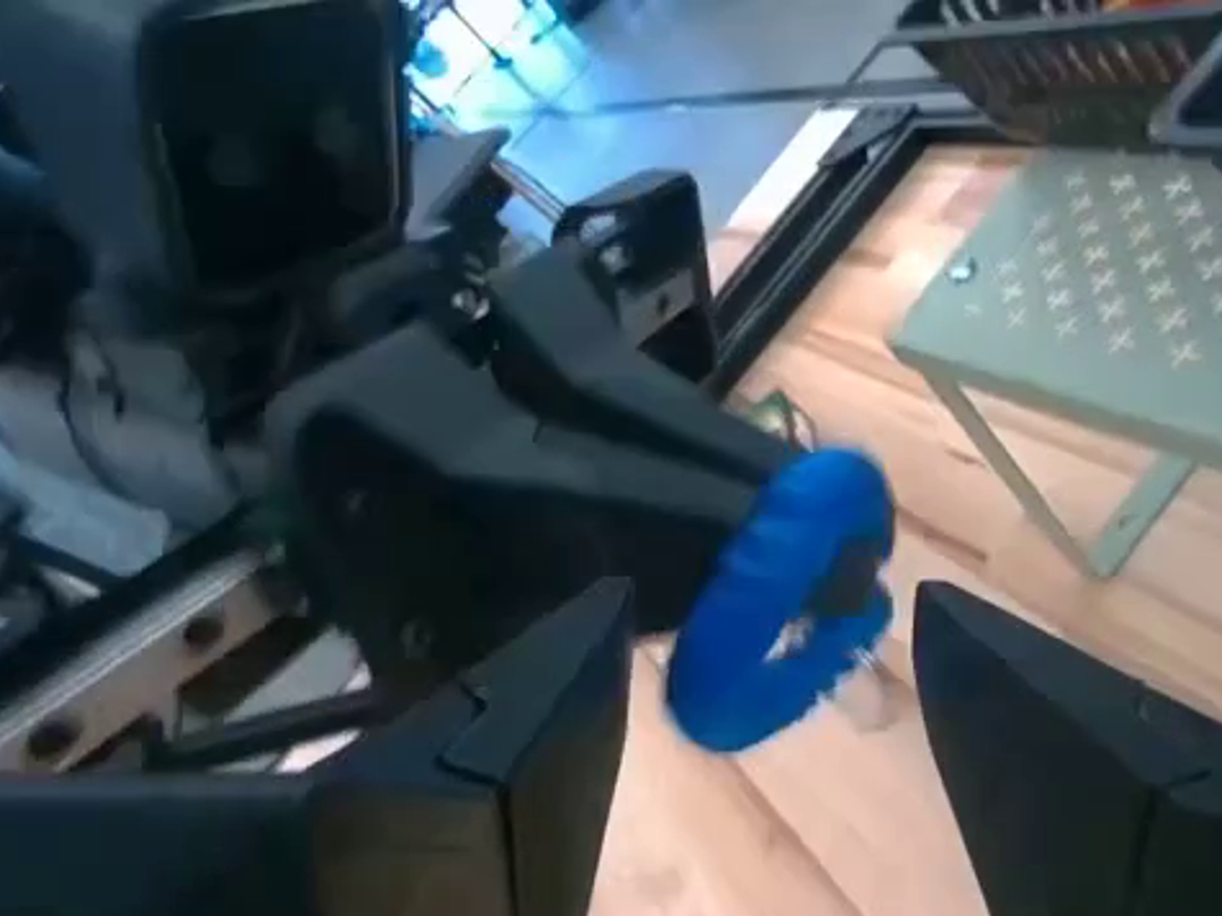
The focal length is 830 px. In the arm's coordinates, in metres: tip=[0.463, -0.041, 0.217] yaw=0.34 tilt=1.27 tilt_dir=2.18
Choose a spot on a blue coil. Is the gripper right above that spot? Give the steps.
Blue coil: pixel (780, 598)
Where the gripper would land: (792, 610)
Offset right in the picture ≈ -0.001 m
Offset up in the picture ≈ 0.003 m
Picture right, in the arm's axes = (cos(yaw), sin(yaw)) = (cos(0.34), sin(0.34)) = (0.943, 0.333)
Picture up, in the arm's axes = (-sin(yaw), cos(yaw)) = (-0.333, 0.943)
Move = offset right × picture right + offset up × picture up = -0.001 × (0.943, 0.333) + 0.003 × (-0.333, 0.943) = (-0.002, 0.002) m
Target = tip + move = (0.463, -0.041) + (-0.002, 0.002) = (0.461, -0.039) m
Length of the move = √((-0.002)² + 0.002²) = 0.003 m
Lined up (within 0.02 m)? 0.003 < 0.02, so yes
